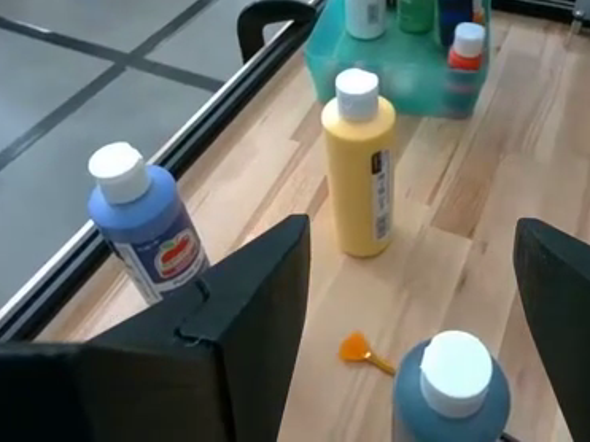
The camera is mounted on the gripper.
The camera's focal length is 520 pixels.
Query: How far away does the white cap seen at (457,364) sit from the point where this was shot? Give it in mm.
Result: Estimated at 199 mm.
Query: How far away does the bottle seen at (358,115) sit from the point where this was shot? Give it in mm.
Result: Estimated at 325 mm.
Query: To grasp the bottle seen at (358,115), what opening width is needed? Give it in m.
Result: Looks like 0.043 m.
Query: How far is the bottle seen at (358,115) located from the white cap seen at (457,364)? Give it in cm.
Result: I get 17.0 cm.
